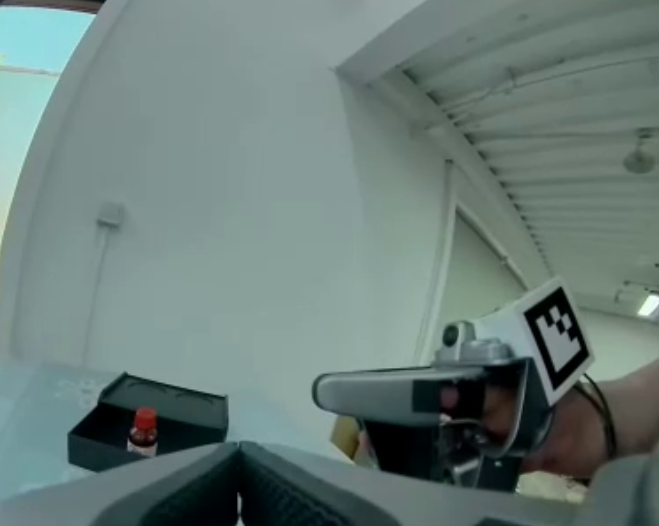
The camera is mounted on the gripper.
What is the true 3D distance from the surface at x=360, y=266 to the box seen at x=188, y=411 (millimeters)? about 1177 mm
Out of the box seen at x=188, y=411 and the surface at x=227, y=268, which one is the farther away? the surface at x=227, y=268
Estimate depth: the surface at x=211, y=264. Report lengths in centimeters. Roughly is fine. about 98 cm
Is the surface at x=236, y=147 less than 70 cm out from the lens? no
